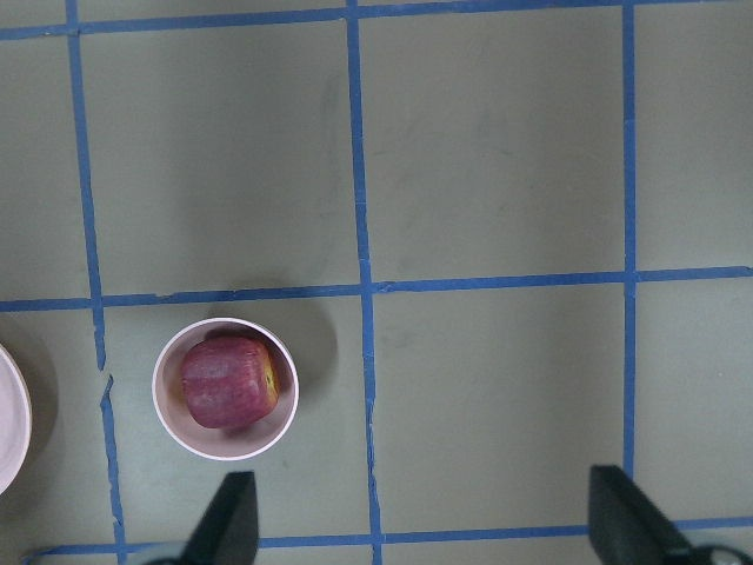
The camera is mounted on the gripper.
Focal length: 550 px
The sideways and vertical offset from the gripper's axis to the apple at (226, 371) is 5.3 in to the left and 1.5 in down.
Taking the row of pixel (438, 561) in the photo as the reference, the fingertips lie above it.
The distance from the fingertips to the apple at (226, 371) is 11.9 in.
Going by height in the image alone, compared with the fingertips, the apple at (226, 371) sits higher.
